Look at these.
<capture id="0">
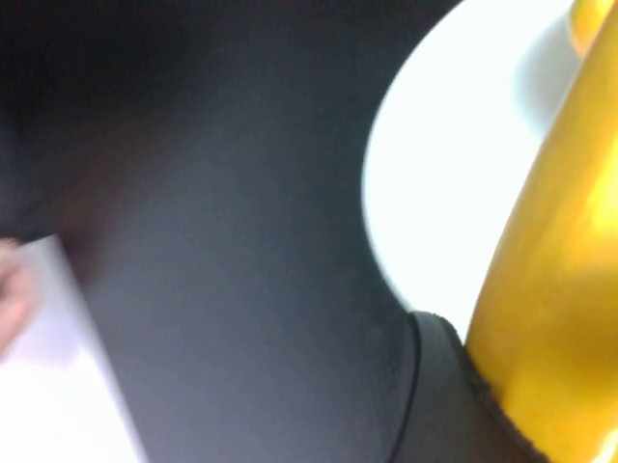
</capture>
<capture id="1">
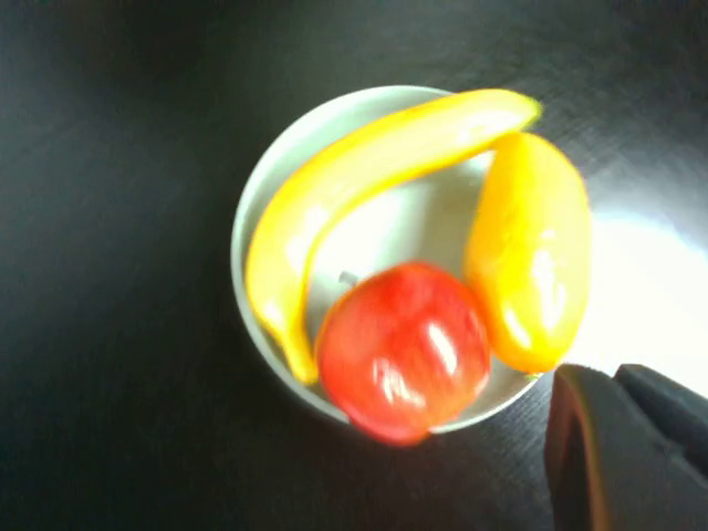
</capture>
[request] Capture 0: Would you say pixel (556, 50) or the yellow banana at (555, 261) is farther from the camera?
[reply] pixel (556, 50)
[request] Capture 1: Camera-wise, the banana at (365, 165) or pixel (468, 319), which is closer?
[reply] pixel (468, 319)
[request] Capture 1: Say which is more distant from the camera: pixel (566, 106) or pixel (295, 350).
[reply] pixel (566, 106)
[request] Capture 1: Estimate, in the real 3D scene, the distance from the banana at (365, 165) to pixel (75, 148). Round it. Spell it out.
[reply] seventeen centimetres
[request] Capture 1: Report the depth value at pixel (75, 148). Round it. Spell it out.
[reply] thirty-eight centimetres
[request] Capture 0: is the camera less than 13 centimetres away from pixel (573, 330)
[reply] yes
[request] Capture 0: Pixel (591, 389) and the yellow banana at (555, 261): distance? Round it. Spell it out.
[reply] two centimetres
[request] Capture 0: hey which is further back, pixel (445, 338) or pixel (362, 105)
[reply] pixel (362, 105)
